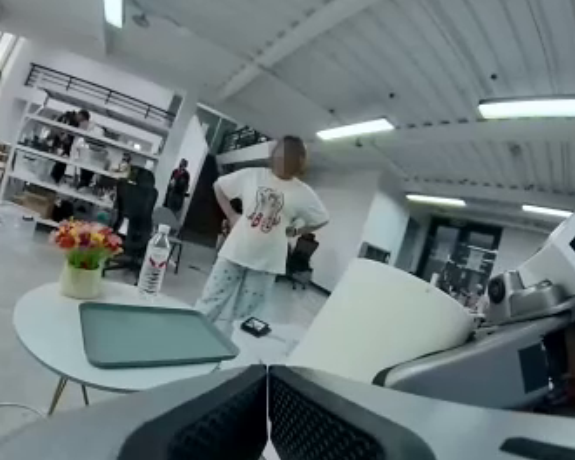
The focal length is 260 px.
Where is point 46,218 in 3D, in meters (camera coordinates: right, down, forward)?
(-2.932, -0.165, 2.487)

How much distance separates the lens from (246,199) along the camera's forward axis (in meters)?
1.563

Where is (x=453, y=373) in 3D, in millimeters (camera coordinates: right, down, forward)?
(69, 57, 90)

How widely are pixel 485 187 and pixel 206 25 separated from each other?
4.936 meters

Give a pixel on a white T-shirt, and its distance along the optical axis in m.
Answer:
(265, 215), 1.553 m

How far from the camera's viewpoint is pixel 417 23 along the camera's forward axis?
1720 millimetres

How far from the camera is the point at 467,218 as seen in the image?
17.635 feet

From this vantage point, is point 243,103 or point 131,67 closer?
point 131,67

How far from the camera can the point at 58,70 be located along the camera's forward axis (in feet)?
10.475

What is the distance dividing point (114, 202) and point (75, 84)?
2703mm

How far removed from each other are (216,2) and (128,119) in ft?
6.692

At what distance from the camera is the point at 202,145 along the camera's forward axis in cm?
533.0

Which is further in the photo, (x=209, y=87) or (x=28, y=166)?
(x=209, y=87)

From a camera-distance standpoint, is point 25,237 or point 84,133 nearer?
point 25,237

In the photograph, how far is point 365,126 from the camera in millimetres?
2899

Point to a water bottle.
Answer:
(157, 260)

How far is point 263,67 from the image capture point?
113.74 inches

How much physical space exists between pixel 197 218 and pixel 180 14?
3.848 metres

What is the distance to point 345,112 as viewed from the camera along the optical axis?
3.601 m
